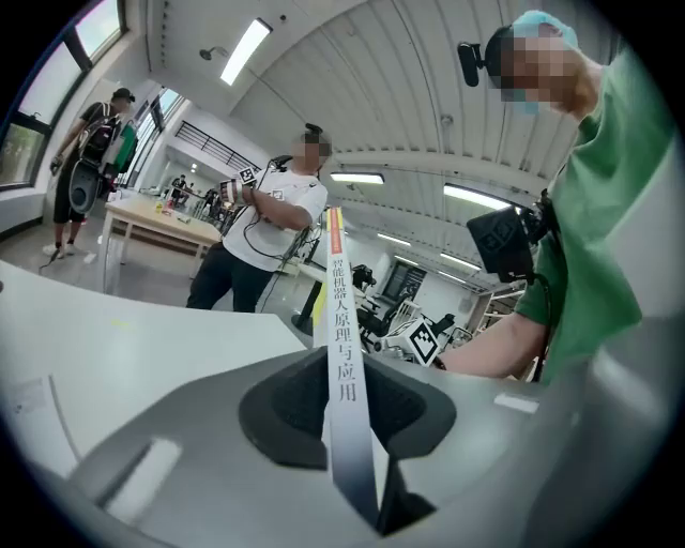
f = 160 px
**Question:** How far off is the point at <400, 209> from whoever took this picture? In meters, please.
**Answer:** 3.809 m

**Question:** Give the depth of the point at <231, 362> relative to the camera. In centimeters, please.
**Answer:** 24.1 cm

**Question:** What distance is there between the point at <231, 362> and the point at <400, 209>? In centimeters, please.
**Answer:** 434.0 cm

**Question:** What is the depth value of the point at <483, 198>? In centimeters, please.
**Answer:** 149.7 cm

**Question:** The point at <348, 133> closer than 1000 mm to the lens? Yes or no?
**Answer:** no

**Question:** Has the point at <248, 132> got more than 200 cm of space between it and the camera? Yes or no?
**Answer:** yes

